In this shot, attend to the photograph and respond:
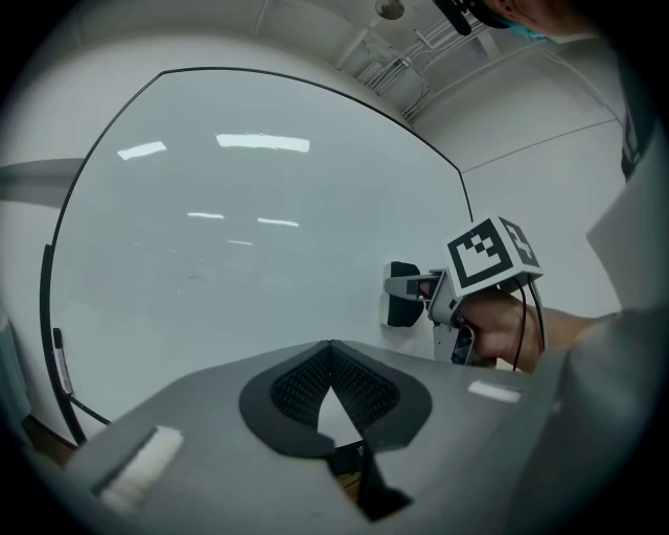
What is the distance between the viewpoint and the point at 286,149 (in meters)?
0.242

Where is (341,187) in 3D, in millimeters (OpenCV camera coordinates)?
(15, -144, 273)

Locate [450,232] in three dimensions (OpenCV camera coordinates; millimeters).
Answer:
(350, -99, 404)

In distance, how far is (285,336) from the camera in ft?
0.676

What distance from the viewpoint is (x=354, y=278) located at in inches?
10.14

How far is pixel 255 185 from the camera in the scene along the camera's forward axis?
0.215 m

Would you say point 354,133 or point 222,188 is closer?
point 222,188

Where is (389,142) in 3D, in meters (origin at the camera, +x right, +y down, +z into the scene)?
(0.156, -0.343, 0.360)

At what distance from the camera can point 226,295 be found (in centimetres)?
18.4

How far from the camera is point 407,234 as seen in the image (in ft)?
1.054

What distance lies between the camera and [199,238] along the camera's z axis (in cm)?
17.7

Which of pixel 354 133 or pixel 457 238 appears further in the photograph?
pixel 354 133

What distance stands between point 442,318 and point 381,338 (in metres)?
0.147

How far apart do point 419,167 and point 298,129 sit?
35.9 centimetres

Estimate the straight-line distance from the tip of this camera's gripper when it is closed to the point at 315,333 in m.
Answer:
0.126

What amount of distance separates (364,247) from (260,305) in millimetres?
191

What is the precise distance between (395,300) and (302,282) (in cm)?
15.2

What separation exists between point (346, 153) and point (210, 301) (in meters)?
0.363

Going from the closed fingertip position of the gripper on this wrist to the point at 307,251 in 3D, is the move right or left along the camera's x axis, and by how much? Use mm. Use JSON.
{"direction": "left", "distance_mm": 46}

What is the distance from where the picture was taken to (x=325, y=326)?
229 mm

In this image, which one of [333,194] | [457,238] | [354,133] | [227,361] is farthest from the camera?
[354,133]

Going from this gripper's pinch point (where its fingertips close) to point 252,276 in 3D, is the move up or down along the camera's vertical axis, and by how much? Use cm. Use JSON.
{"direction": "up", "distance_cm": 3.9}

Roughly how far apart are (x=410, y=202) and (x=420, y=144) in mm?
318

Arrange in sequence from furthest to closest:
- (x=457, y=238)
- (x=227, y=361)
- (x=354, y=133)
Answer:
(x=354, y=133), (x=227, y=361), (x=457, y=238)

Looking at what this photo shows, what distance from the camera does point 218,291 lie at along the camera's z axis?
18.2 cm

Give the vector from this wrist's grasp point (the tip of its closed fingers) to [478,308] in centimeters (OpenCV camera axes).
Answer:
(13.2, -1.1, 0.8)

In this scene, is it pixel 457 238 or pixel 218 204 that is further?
pixel 218 204
